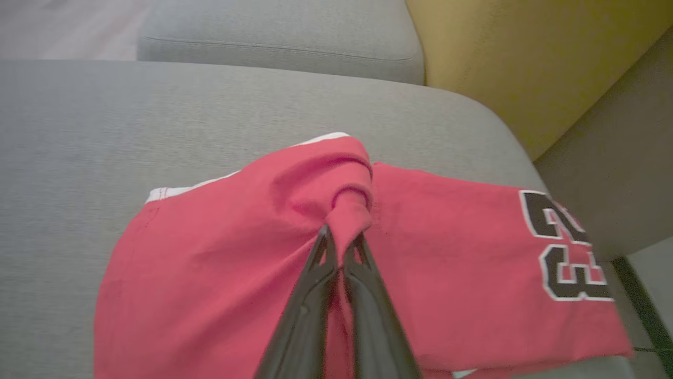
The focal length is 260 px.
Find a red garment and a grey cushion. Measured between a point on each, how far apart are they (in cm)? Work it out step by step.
Red garment: pixel (482, 259), depth ≈ 19.8 cm
Grey cushion: pixel (344, 37), depth ≈ 47.7 cm
Gap across the image ≈ 37.2 cm
Depth gap = 47.7 − 19.8 = 27.9 cm
Straight-line distance = √(gap across the image² + depth gap²) = √(37.2² + 27.9²) = 46.5 cm
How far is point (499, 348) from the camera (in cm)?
16.7
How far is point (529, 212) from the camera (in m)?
0.219
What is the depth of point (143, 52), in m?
0.451
